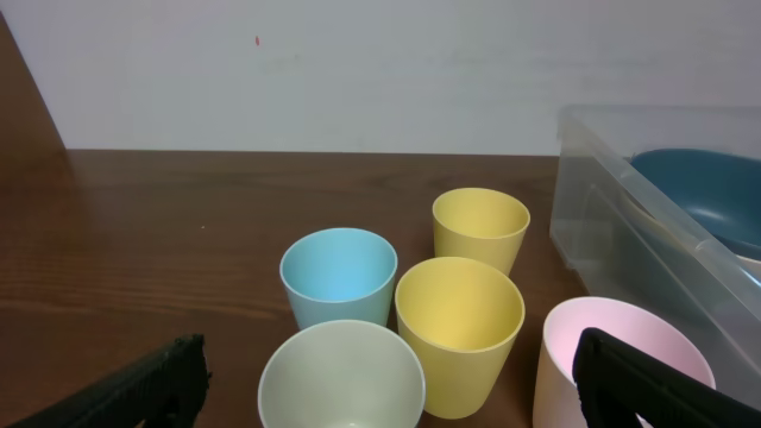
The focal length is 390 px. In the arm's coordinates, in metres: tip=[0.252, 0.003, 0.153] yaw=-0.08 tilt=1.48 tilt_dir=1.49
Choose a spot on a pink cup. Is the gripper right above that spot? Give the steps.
Pink cup: pixel (645, 337)
Where the gripper would land: below the picture
Offset right in the picture ≈ 0.151 m
Offset up in the picture ≈ 0.084 m
Picture right, in the arm's axes = (cos(yaw), sin(yaw)) = (cos(-0.08), sin(-0.08)) = (0.997, -0.080)
Picture up, in the arm's axes = (-sin(yaw), cos(yaw)) = (0.080, 0.997)
Move = offset right × picture right + offset up × picture up = 0.151 × (0.997, -0.080) + 0.084 × (0.080, 0.997) = (0.157, 0.072) m
Target = tip + move = (0.252, 0.003) + (0.157, 0.072) = (0.409, 0.075) m
Length of the move = √(0.157² + 0.072²) = 0.173 m
Lined up (within 0.02 m)? 0.173 ≥ 0.02, so no
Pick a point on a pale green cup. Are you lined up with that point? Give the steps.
Pale green cup: pixel (343, 381)
Where the gripper would land: below the picture
Offset right in the picture ≈ -0.019 m
Offset up in the picture ≈ 0.074 m
Picture right, in the arm's axes = (cos(yaw), sin(yaw)) = (cos(-0.08), sin(-0.08)) = (0.997, -0.080)
Picture up, in the arm's axes = (-sin(yaw), cos(yaw)) = (0.080, 0.997)
Move = offset right × picture right + offset up × picture up = -0.019 × (0.997, -0.080) + 0.074 × (0.080, 0.997) = (-0.013, 0.075) m
Target = tip + move = (0.252, 0.003) + (-0.013, 0.075) = (0.239, 0.078) m
Length of the move = √((-0.013)² + 0.075²) = 0.076 m
Lined up (within 0.02 m)? 0.076 ≥ 0.02, so no
